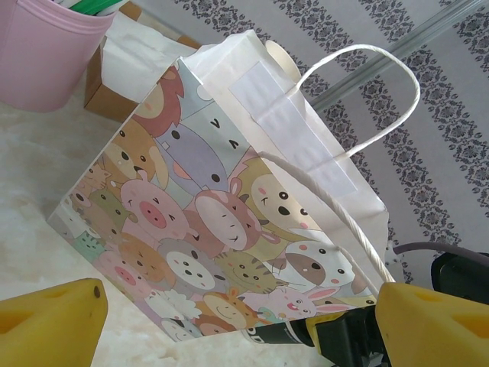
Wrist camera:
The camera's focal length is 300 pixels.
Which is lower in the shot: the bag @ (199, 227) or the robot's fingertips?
the robot's fingertips
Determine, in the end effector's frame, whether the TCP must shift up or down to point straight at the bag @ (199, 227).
down
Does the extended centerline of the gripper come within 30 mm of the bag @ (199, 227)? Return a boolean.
false
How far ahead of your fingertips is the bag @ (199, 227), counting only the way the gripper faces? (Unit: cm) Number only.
11.9
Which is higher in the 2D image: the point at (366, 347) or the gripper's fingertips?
the gripper's fingertips
